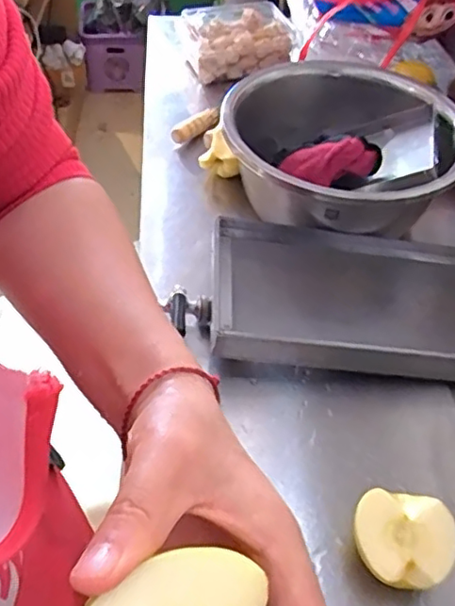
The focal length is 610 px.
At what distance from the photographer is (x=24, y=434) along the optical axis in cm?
21.6

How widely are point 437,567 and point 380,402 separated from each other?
16.9cm

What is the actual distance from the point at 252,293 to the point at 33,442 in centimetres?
38.5

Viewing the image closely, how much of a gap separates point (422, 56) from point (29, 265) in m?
0.750

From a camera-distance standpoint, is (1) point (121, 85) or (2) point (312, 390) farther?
(1) point (121, 85)

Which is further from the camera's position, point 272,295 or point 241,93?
point 241,93

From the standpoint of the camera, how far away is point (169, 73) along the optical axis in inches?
40.40

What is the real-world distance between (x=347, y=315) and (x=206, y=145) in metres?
0.351

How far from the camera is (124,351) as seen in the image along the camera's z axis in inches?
11.34

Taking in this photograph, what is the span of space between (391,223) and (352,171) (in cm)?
10.1

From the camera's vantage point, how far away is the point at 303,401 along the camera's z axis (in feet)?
1.853

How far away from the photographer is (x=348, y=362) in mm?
553

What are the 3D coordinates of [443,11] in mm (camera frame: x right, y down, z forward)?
(283, -383, 787)

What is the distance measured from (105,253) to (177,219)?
423 millimetres

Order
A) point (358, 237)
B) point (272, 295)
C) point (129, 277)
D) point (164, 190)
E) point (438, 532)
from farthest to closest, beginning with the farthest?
point (164, 190)
point (358, 237)
point (272, 295)
point (438, 532)
point (129, 277)

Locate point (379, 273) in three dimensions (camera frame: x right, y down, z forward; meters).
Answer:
(0.157, -0.031, 0.633)

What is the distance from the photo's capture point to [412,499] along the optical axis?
1.533ft

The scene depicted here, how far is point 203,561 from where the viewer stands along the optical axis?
18.4 cm

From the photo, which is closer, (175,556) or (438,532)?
(175,556)

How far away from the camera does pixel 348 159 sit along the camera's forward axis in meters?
0.667

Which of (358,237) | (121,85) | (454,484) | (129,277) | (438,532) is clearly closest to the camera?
(129,277)

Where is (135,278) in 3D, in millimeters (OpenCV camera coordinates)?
(-49, -13, 323)

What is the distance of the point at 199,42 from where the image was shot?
910 mm
